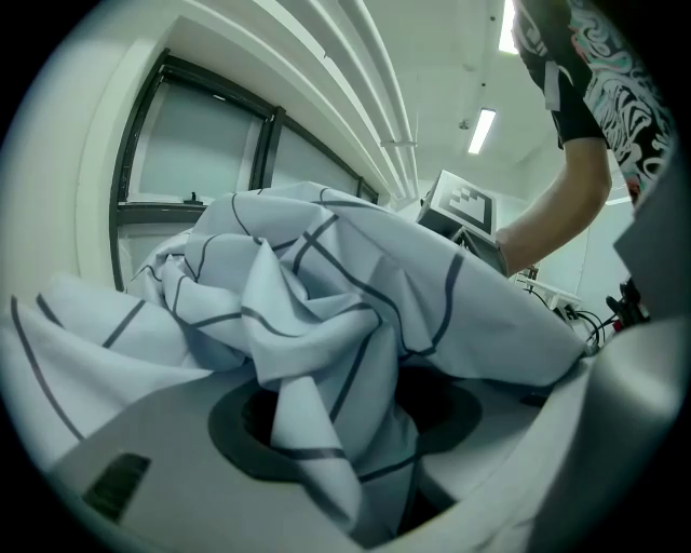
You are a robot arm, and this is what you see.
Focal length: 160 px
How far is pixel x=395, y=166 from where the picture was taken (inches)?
Close to 85.4 inches.
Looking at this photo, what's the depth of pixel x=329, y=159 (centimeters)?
It's roughly 164.9 centimeters from the lens.
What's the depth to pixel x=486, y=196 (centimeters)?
Looks like 12.5 centimeters.
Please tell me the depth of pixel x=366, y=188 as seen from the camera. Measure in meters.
Around 2.625 meters.
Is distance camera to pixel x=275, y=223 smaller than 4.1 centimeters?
no
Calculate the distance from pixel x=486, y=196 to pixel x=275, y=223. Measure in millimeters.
Best guess: 196 millimeters.
